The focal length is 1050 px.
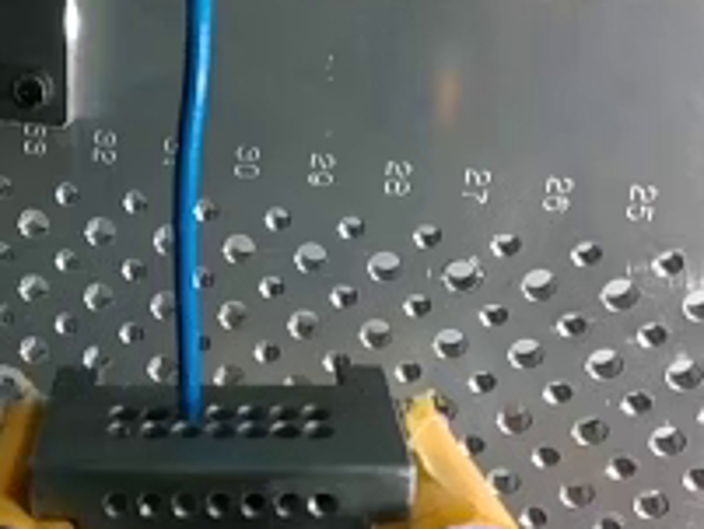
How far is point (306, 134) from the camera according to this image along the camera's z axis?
278 mm

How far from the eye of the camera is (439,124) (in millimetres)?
275

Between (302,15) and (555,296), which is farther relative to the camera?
(555,296)

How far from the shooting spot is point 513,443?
0.304 m

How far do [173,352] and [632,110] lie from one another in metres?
0.138

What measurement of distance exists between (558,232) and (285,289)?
7.3cm

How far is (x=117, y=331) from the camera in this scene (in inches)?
11.84

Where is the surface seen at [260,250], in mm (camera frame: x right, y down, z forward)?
(-25, -4, 289)

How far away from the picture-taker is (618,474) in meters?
0.306

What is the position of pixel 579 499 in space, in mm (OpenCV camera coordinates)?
(64, 67, 311)

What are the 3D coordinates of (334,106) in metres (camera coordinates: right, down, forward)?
(-0.005, -0.041, 0.275)

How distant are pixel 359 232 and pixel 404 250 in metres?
0.013

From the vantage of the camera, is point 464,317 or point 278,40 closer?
point 278,40

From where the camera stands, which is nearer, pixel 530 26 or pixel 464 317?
pixel 530 26

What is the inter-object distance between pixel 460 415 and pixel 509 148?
0.251 feet

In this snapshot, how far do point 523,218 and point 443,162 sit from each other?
2.5cm

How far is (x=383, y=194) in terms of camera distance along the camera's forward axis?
0.925 feet

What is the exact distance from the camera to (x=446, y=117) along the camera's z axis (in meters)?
0.274

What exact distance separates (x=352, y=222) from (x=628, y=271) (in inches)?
2.82

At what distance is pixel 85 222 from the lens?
0.951 feet

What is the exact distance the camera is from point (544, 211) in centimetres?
28.1
